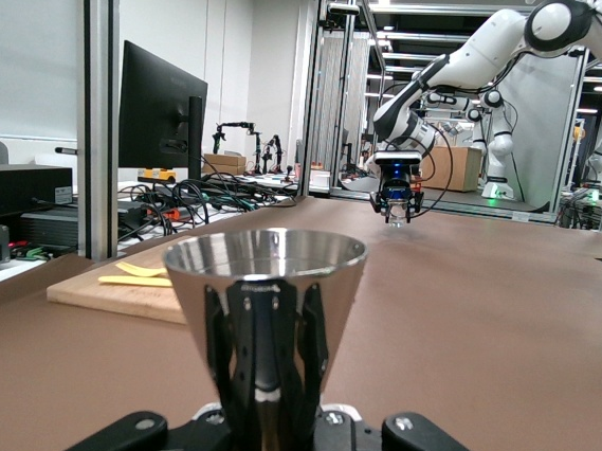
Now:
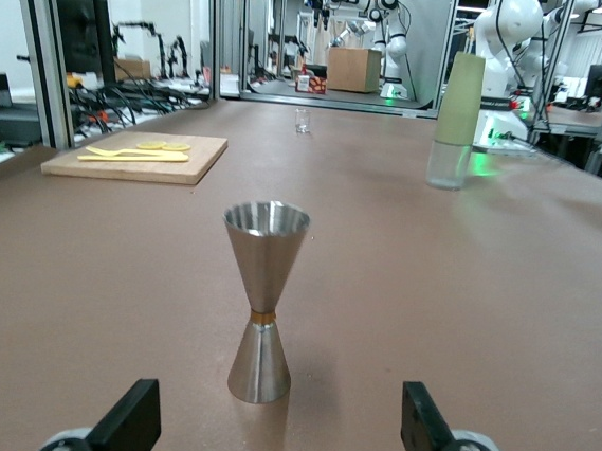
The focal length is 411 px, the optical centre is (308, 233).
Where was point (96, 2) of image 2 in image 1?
[192, 100]
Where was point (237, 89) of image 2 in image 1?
[327, 185]
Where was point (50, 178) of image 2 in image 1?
[53, 308]
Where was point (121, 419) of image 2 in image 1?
on the gripper
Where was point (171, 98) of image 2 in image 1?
[257, 195]
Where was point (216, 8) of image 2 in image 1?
[311, 106]
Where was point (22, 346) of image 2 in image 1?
out of view
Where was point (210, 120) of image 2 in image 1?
[293, 220]
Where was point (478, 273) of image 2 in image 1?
out of view
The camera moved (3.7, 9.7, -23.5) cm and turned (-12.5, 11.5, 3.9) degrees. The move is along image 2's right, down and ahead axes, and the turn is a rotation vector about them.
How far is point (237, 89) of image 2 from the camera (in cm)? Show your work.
Same point in image 1: (327, 185)
Lens distortion: small
Without the rotation = (327, 185) rotated by (12.5, -11.5, -3.9) degrees = (236, 90)
Parallax in x = 236 - 237 = -1 px, too small to triangulate
Estimated depth ≈ 251.5 cm
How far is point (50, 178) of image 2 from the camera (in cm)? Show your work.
Same point in image 1: (53, 308)
Lens distortion: small
Without the rotation = (53, 308) rotated by (12.5, -11.5, -3.9) degrees = (-68, 245)
Parallax in x = -68 - 50 = -118 px
Pixels from centre = -68 - 308 = -376 px
Depth = (focal length × move right - pixels from centre × move ahead) / parallax = (411 × 3.7 - (-376) × (-23.5)) / (-118) = (1520.7 - 8836) / (-118) = -7315.3 / (-118) = 62.0 cm
